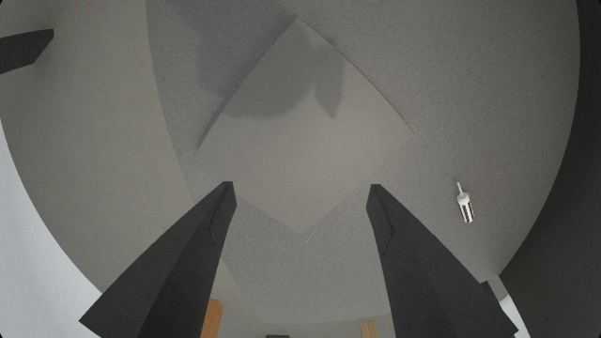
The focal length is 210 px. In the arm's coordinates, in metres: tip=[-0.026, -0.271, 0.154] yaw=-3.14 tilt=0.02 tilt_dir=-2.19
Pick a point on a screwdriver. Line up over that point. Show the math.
Screwdriver: at (465, 205)
Spot straight below the gripper: (301, 138)
Error right in the image ≈ 0.244 m
Error up in the image ≈ -0.091 m
Image right, in the arm's axes = (cos(yaw), sin(yaw)) = (cos(-3.14), sin(-3.14)) = (-1.000, -0.002)
Image up, in the arm's axes = (-sin(yaw), cos(yaw)) = (0.002, -1.000)
Move = error right × image right + error up × image up = 0.244 × (-1.000, -0.002) + (-0.091) × (0.002, -1.000) = (-0.244, 0.091) m
Goal = tip + move = (-0.026, -0.271) + (-0.244, 0.091) = (-0.270, -0.180) m
Distance to move = √((-0.244)² + 0.091²) = 0.260 m
Lined up before the move (within 0.02 m)? 0.260 ≥ 0.02, so no
